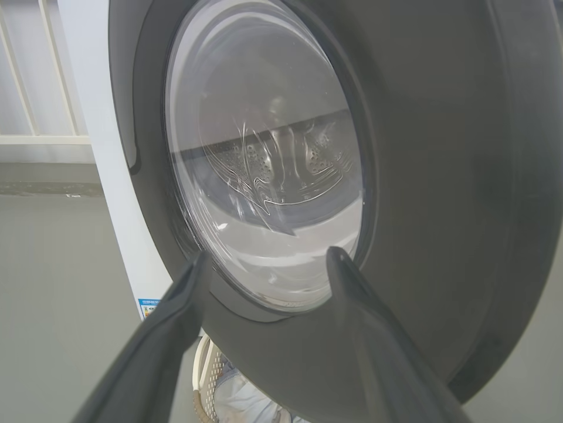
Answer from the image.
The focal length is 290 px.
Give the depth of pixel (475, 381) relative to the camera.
13.9 centimetres
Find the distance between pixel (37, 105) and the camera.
105.0 centimetres
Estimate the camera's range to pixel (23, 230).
94.3 centimetres
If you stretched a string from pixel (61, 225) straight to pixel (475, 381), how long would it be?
123.1 centimetres
